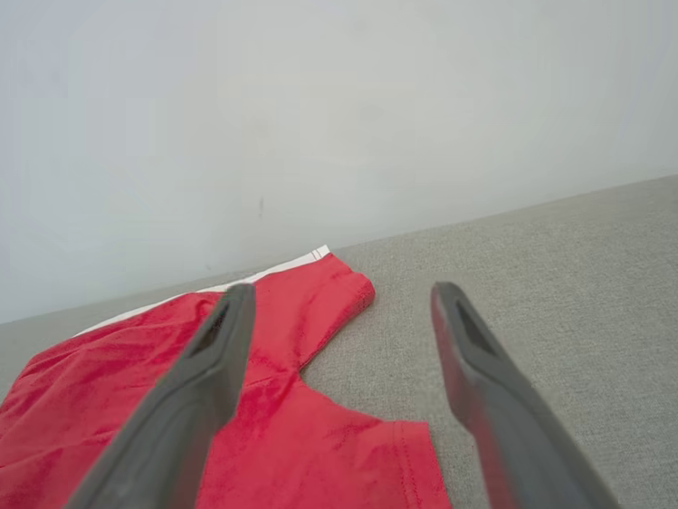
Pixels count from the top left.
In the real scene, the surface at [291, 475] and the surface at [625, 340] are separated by 20.4 cm, point to point.
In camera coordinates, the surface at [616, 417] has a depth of 21.6 cm.
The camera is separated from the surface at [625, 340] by 25.2 cm.
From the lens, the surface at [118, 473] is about 6.4 cm away.
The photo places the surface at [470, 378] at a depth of 8.2 cm.
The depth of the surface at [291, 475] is 23.3 cm.
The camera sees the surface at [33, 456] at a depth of 26.5 cm.
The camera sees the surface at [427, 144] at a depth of 54.9 cm.
